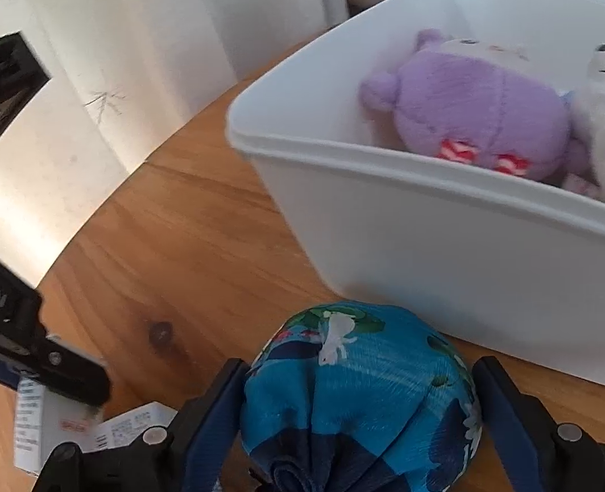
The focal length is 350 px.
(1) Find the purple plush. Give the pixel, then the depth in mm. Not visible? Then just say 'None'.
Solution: (472, 111), 137 mm
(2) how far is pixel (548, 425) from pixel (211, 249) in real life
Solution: 187 mm
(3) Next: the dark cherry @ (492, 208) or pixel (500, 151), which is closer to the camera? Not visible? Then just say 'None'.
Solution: None
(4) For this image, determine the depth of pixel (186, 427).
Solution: 76 mm
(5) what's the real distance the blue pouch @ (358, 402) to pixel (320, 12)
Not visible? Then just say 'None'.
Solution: 492 mm
